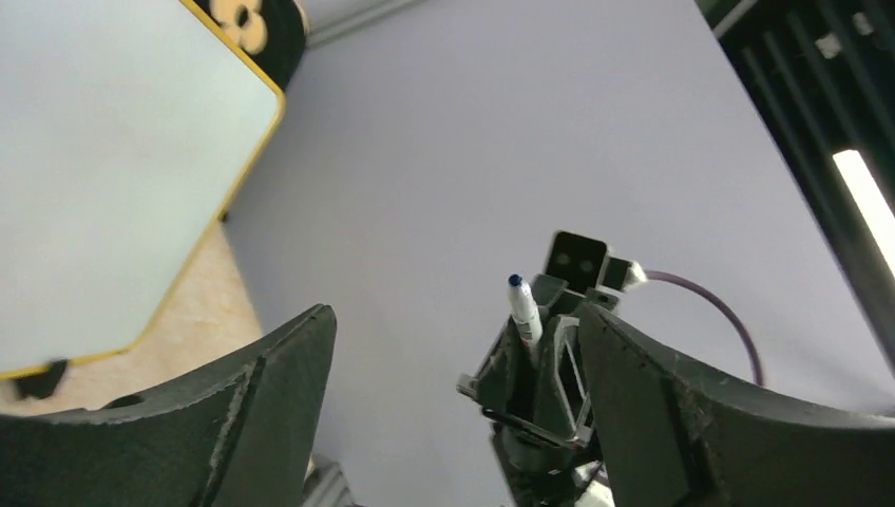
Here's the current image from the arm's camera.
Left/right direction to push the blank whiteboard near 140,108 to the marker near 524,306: right.
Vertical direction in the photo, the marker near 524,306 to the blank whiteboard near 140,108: up.
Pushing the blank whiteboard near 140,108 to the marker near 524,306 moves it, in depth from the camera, closer
